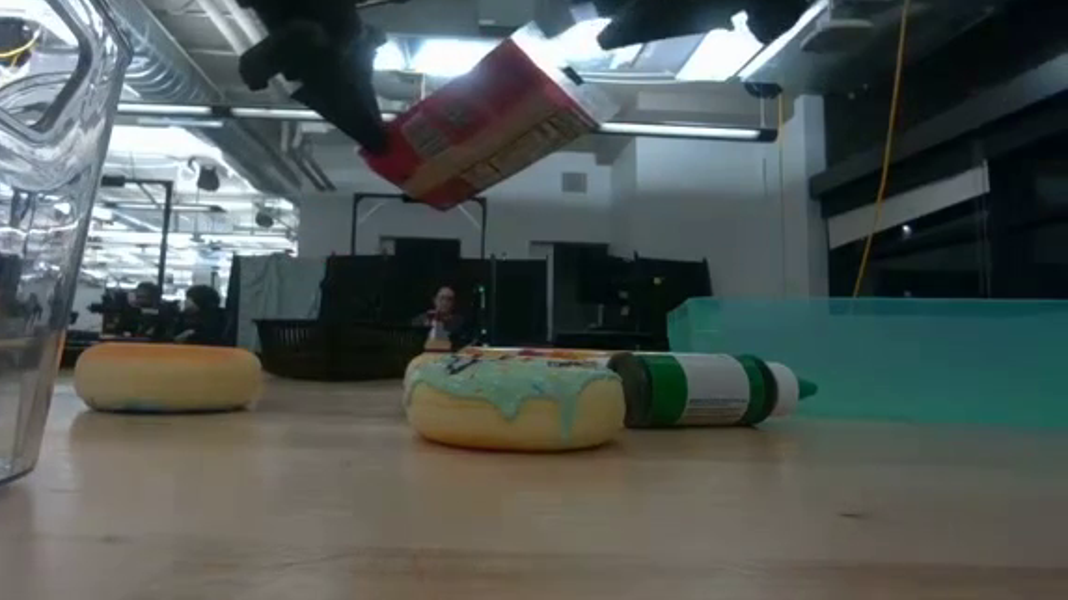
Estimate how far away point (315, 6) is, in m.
0.418
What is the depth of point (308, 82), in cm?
43.1
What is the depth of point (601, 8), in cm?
42.2
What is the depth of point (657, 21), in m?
0.366
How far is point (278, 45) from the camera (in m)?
0.368
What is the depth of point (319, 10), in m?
0.418
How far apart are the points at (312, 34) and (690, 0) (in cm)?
22.5
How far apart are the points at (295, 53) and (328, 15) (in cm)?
6.8
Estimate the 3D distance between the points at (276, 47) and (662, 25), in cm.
23.4
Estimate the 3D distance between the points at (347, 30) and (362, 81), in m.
0.065
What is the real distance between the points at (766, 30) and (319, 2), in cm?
28.3
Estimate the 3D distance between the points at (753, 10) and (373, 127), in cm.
26.9
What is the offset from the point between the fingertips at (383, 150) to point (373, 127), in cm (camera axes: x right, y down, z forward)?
-0.5, -1.4, -1.5
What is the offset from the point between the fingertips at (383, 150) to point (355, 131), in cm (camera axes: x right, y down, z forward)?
-1.9, -1.1, -1.4
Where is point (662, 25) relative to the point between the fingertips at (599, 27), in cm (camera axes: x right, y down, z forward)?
3.0, 1.6, -4.0
